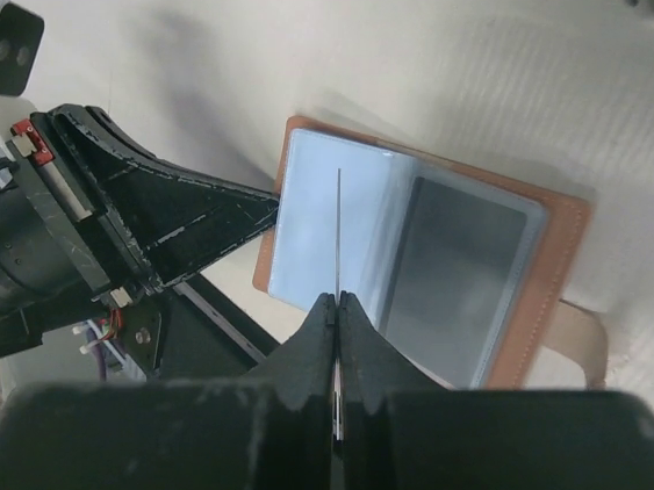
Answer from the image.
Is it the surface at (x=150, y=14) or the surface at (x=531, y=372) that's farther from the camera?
The surface at (x=150, y=14)
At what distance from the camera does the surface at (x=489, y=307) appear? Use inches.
7.8in
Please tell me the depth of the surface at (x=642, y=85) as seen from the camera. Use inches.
6.1in
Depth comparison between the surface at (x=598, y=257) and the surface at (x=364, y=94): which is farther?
The surface at (x=364, y=94)
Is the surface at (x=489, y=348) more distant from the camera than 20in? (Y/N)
N
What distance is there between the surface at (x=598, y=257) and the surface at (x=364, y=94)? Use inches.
5.1in
